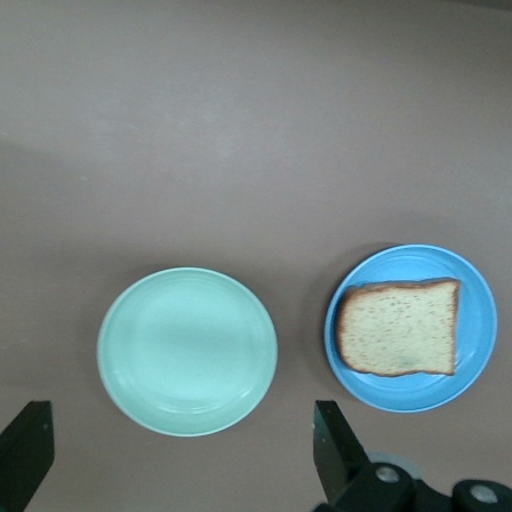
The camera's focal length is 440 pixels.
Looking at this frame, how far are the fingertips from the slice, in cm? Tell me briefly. Close to 41.0 cm.
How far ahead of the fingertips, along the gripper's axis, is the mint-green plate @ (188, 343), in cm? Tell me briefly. 34.6 cm along the approach axis.
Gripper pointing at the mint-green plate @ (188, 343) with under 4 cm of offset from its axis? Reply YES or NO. NO
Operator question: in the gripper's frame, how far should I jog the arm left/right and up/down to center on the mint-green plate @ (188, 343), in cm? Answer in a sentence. It's 1.9 cm to the left and 8.6 cm down in the gripper's frame.
